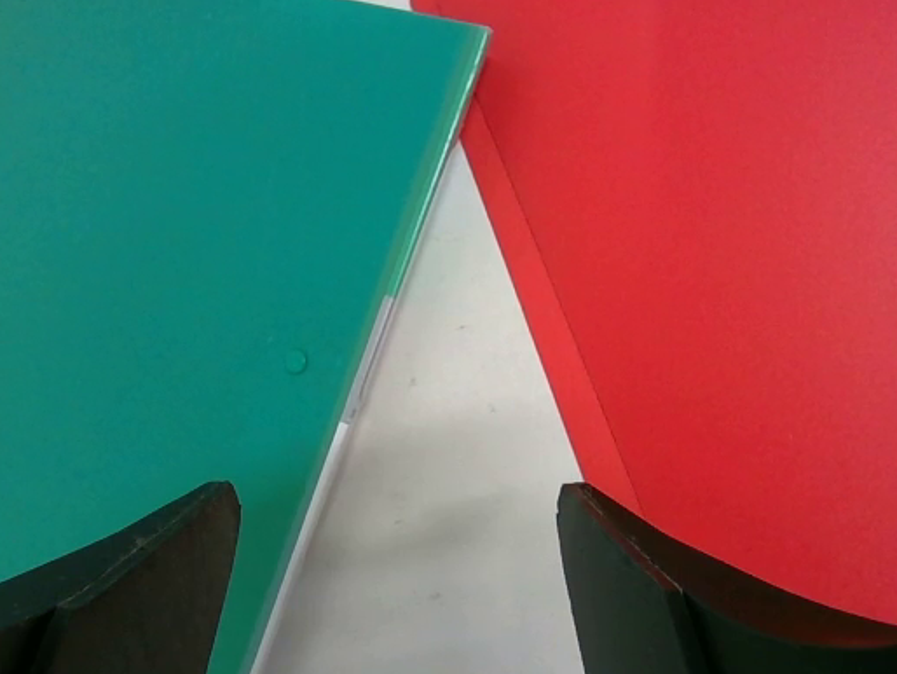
Query: If you removed whichever of the green plastic folder at (156, 208) or the red plastic folder at (728, 182) is further right in the image, which would remain?
Result: the green plastic folder
Query: If I put my fingers on the right side of the green plastic folder at (156, 208), from the camera's view, are they between the green plastic folder at (156, 208) and the red plastic folder at (728, 182)?
Result: yes
